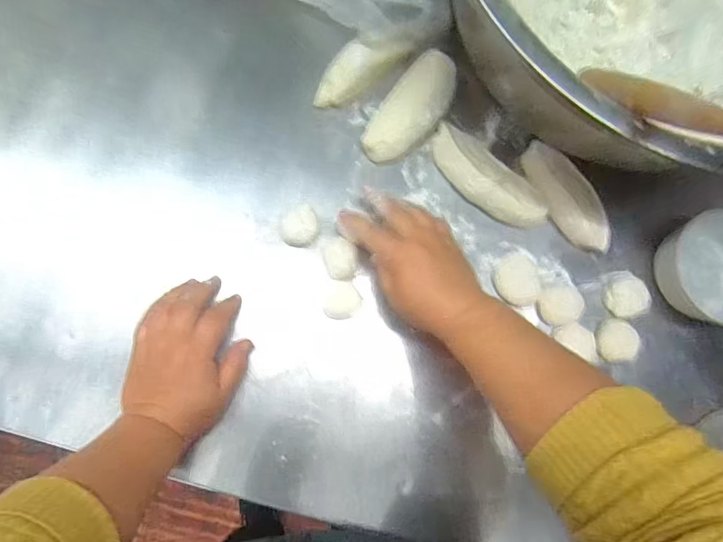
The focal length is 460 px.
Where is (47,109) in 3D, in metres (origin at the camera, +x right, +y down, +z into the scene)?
(-0.301, -0.155, 0.438)

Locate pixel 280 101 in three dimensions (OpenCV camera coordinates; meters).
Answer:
(-0.084, -0.176, 0.474)

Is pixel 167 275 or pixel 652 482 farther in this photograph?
pixel 167 275

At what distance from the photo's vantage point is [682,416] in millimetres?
470

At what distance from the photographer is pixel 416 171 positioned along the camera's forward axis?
1.581 ft

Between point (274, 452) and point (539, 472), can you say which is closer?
point (539, 472)

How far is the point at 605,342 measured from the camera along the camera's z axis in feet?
1.548

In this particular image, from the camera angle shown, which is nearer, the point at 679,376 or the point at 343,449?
the point at 343,449

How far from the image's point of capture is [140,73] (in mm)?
460

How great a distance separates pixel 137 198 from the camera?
0.444 meters

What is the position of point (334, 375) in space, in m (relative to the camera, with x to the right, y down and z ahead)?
(-0.026, 0.101, 0.440)

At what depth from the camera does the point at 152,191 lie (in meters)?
0.448

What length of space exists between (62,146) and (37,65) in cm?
8.3

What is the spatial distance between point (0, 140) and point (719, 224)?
2.413 ft

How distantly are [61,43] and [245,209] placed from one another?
0.788 feet

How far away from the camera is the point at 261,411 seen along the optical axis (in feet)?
1.385

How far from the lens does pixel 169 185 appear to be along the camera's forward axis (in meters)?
0.451

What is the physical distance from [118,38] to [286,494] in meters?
0.470

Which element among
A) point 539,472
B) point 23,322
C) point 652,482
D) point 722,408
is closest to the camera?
point 652,482

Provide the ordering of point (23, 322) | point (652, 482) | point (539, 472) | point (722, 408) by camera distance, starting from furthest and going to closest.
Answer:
point (722, 408) > point (23, 322) > point (539, 472) > point (652, 482)

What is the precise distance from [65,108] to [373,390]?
40.4 cm

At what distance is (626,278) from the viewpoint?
18.88 inches

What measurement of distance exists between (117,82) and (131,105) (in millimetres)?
25
